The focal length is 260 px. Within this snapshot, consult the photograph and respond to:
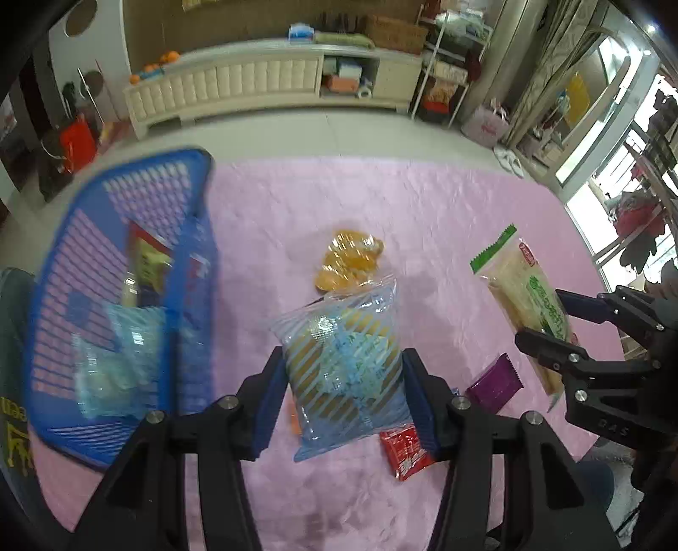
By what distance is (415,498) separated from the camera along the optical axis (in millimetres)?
191

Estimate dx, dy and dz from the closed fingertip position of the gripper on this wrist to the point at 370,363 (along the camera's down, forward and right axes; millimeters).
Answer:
(-2, -25, 12)

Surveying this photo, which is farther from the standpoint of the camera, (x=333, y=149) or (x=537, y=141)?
(x=537, y=141)

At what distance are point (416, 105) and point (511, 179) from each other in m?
1.20

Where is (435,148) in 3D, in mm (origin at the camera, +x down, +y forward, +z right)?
(-759, 1255, 523)

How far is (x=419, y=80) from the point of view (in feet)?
3.82

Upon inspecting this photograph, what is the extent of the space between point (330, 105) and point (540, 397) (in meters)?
1.66

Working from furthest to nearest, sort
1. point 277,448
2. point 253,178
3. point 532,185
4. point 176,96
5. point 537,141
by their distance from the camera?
point 537,141
point 176,96
point 532,185
point 253,178
point 277,448

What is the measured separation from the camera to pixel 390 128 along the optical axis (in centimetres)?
126.6

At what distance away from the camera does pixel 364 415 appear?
101 millimetres

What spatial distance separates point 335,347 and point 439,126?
1.80 meters

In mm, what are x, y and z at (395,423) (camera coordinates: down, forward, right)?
(63, 104, 24)

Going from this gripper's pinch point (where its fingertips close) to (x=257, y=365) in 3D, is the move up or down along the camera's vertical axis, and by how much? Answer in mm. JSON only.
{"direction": "down", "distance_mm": 45}

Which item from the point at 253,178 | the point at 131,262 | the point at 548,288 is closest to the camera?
the point at 548,288

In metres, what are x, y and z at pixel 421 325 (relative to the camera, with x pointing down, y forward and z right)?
(0.046, 0.281, 0.088)

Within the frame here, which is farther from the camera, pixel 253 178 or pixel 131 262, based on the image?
pixel 253 178

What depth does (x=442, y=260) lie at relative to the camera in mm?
328

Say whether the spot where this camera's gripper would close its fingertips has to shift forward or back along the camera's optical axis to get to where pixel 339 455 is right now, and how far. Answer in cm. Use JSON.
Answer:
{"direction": "forward", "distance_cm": 7.6}

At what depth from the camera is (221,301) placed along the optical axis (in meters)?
0.26

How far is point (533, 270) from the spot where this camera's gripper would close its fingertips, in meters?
0.15

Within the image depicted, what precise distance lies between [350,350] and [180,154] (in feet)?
0.75

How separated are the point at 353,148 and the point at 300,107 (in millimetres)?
497

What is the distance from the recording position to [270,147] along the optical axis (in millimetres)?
1053

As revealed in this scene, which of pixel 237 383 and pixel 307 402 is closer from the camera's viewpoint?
pixel 307 402

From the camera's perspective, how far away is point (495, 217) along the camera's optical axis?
392mm

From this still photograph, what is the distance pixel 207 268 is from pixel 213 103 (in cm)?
140.0

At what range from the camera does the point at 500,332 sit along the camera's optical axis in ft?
0.95
